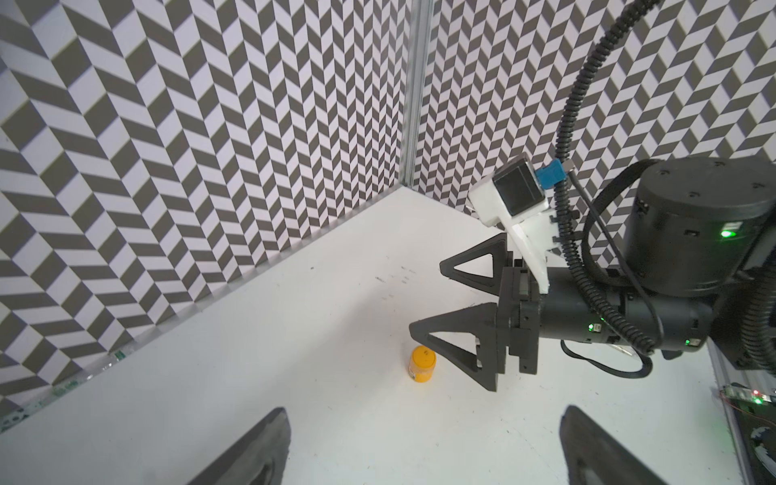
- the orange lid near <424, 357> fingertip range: 261 millimetres
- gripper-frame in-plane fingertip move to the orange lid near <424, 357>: 17 millimetres to the right, 173 millimetres down
